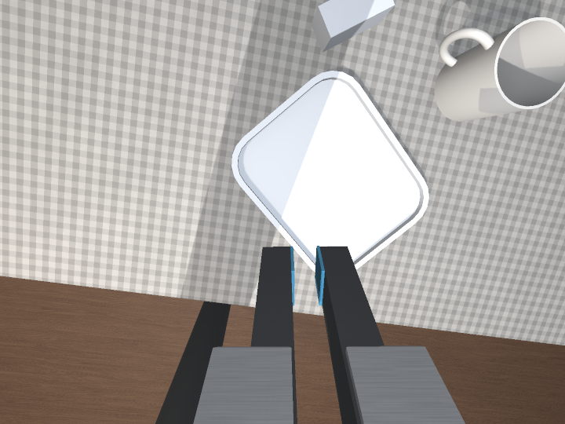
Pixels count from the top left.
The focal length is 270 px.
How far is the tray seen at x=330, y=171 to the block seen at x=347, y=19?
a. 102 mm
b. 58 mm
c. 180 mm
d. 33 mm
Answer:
c.
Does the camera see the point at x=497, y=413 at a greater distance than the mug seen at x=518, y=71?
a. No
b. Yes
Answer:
b.
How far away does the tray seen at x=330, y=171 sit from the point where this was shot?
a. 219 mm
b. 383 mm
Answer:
b.
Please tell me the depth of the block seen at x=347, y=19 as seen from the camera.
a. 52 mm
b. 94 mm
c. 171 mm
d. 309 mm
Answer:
d.
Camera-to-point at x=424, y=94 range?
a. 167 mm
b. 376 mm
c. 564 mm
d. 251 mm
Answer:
b.
